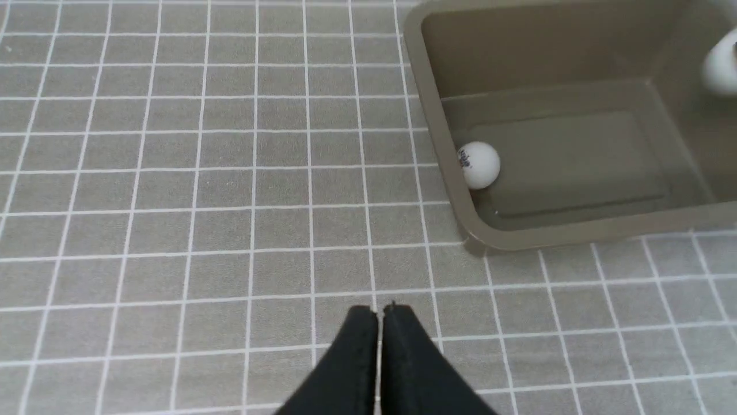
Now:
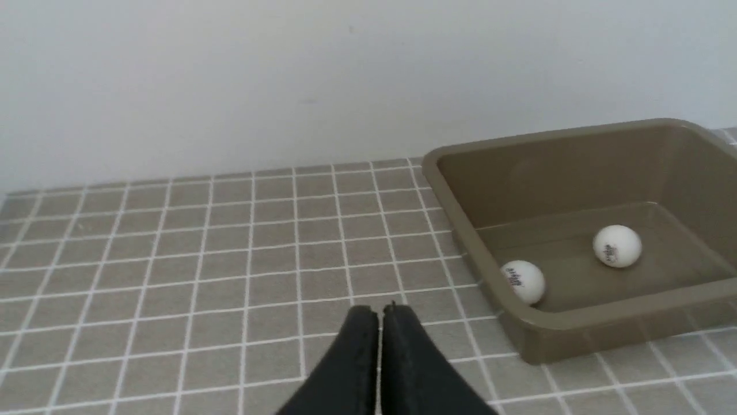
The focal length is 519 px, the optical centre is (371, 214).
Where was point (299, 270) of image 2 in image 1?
[257, 128]
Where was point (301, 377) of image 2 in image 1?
[252, 249]
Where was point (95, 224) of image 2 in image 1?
[25, 49]
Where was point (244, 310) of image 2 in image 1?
[196, 170]
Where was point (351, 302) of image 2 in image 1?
[308, 172]
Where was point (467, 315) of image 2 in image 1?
[424, 198]
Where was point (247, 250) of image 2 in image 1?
[200, 98]
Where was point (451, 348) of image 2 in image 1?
[400, 233]
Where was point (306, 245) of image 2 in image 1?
[265, 99]
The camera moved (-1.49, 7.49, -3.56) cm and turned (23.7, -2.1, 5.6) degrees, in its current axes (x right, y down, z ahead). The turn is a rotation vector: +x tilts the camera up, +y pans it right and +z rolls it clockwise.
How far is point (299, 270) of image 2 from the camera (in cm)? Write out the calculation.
Same point in image 1: (257, 128)
Lens distortion: small
With the camera's turn undone = (257, 128) rotated by (-23.7, 2.1, -5.6) degrees = (278, 357)
Disparity in y = 357 - 270 = 87 px
Pixels from centre = 357 - 214 = 143 px
Depth = (focal length · move down - pixels from centre · move ahead) / disparity = (519 · 7.49 - 143 · (-3.56)) / 87 = (3887.31 - (-509.08)) / 87 = 4396.39 / 87 = 50.5 cm
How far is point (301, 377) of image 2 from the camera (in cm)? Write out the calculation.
Same point in image 1: (252, 249)
Lens distortion: small
With the camera's turn undone = (252, 249) rotated by (-23.7, 2.1, -5.6) degrees = (274, 496)
Disparity in y = 496 - 377 = 119 px
Pixels from centre = 496 - 214 = 282 px
Depth = (focal length · move down - pixels from centre · move ahead) / disparity = (519 · 7.49 - 282 · (-3.56)) / 119 = (3887.31 - (-1003.92)) / 119 = 4891.23 / 119 = 41.1 cm
